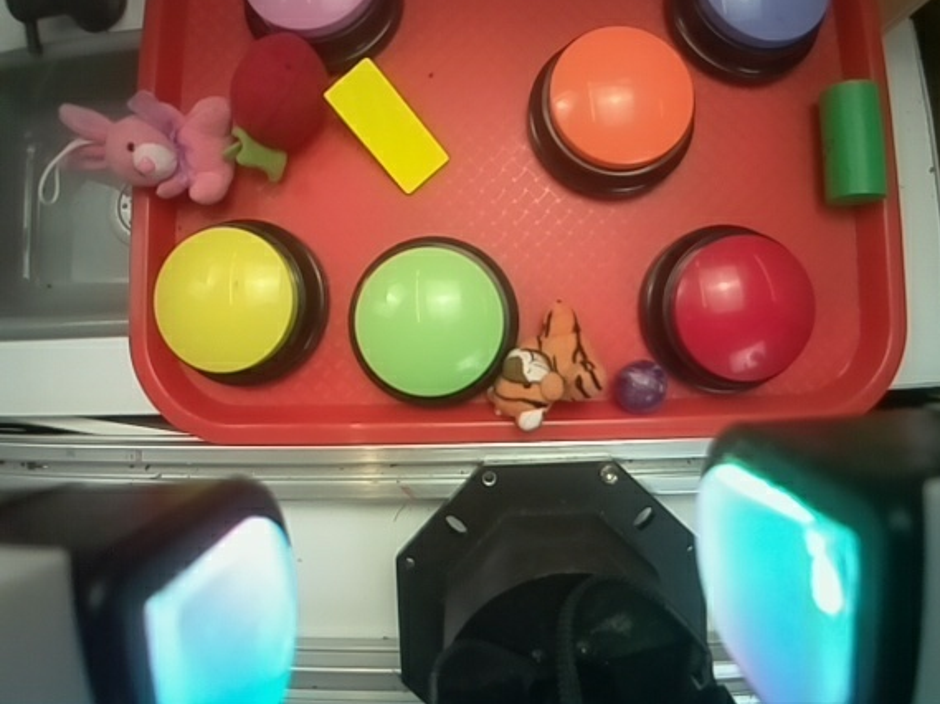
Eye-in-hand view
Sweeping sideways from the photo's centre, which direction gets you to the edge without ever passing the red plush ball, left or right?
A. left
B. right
B. right
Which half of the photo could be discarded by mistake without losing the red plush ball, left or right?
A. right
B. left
A. right
